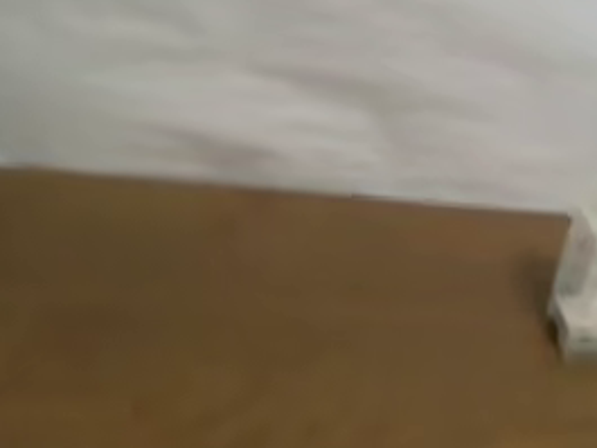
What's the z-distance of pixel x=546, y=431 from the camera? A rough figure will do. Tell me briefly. The depth is 42 centimeters.
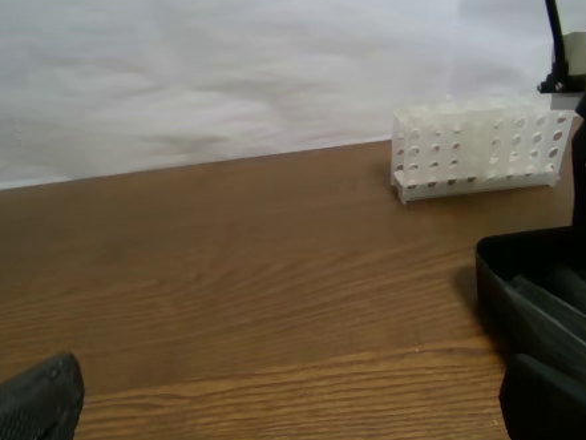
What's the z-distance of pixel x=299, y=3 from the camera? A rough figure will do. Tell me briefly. The depth is 54 centimeters.
